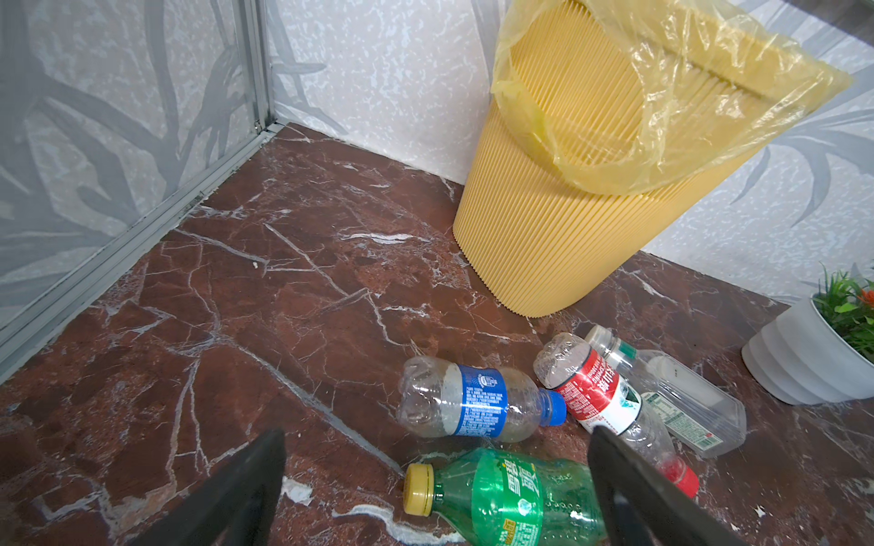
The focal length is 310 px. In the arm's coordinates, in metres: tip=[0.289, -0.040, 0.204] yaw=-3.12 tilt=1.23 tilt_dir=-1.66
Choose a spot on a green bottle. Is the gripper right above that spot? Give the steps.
Green bottle: at (511, 496)
Where the gripper would land: (356, 526)
Offset right in the image: about 0.098 m
Offset up in the image: about 0.011 m
Image right, in the arm's axes = (cos(yaw), sin(yaw)) = (cos(-3.12), sin(-3.12)) = (-1.000, -0.022)
Image up, in the arm's axes = (-sin(yaw), cos(yaw)) = (0.022, -1.000)
Move = offset right * image right + offset up * image up = 0.098 * (-1.000, -0.022) + 0.011 * (0.022, -1.000) = (-0.098, -0.013) m
New position = tip + move = (0.289, -0.040) + (-0.098, -0.013) = (0.191, -0.053) m
Distance to move = sqrt((-0.098)^2 + (-0.013)^2) = 0.099 m
Lined up (within 0.02 m)? 0.099 >= 0.02, so no
